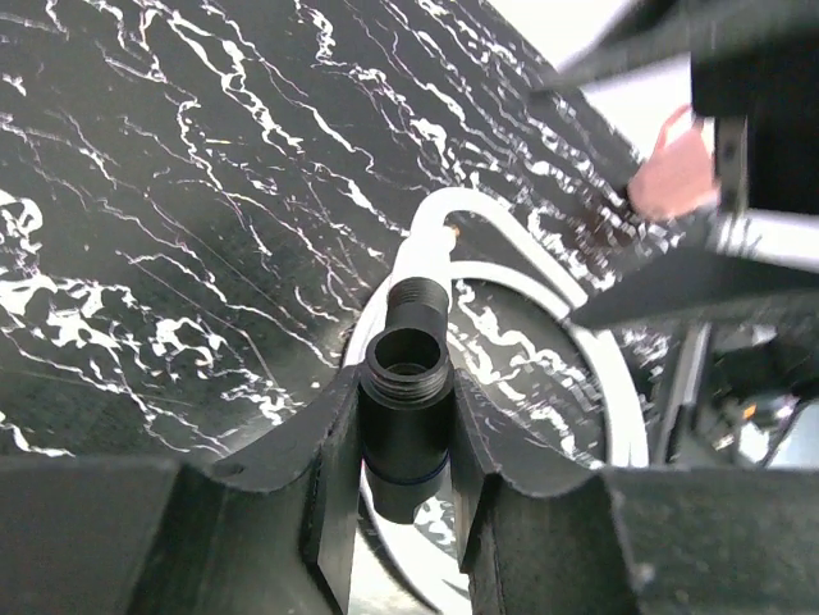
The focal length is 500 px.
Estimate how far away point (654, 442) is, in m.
0.500
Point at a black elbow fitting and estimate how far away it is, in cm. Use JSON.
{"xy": [405, 406], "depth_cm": 11.9}
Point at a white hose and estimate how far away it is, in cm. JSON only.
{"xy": [627, 442], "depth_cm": 46.2}
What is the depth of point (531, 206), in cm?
53.0
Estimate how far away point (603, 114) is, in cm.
66.5
